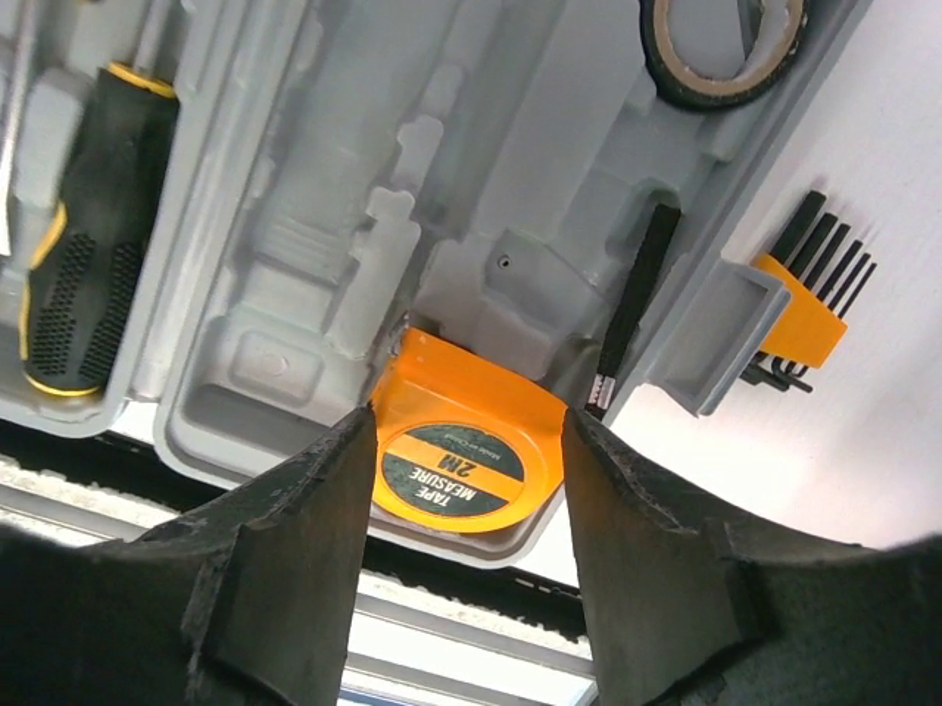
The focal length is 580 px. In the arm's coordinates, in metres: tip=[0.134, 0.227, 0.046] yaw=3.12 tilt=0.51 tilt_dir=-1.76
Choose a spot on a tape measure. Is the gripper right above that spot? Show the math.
Tape measure: pixel (468, 452)
Going straight down, the gripper lands at: (467, 413)
Offset right in the picture: about 0.001 m
Offset up in the picture: about -0.014 m
Picture right, in the arm's axes = (cos(yaw), sin(yaw)) = (cos(3.12), sin(3.12)) = (-1.000, 0.022)
Picture up, in the arm's axes = (-sin(yaw), cos(yaw)) = (-0.022, -1.000)
Move = offset right * picture right + offset up * picture up = 0.001 * (-1.000, 0.022) + (-0.014) * (-0.022, -1.000) = (-0.001, 0.014) m
Target = tip + move = (0.134, 0.227) + (-0.001, 0.014) = (0.133, 0.241) m
Distance to move = sqrt((-0.001)^2 + 0.014^2) = 0.014 m
Lined up (within 0.02 m)? 0.014 < 0.02, so yes
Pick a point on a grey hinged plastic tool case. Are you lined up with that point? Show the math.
Grey hinged plastic tool case: pixel (452, 162)
Going straight down, the gripper lands at: (467, 413)
Offset right in the picture: about -0.001 m
Offset up in the picture: about 0.061 m
Picture right, in the arm's axes = (cos(yaw), sin(yaw)) = (cos(3.12), sin(3.12)) = (-1.000, 0.022)
Picture up, in the arm's axes = (-sin(yaw), cos(yaw)) = (-0.022, -1.000)
Move = offset right * picture right + offset up * picture up = -0.001 * (-1.000, 0.022) + 0.061 * (-0.022, -1.000) = (0.000, -0.061) m
Target = tip + move = (0.134, 0.227) + (0.000, -0.061) = (0.134, 0.166) m
Distance to move = sqrt(0.000^2 + (-0.061)^2) = 0.061 m
Lined up (within 0.02 m)? 0.061 >= 0.02, so no
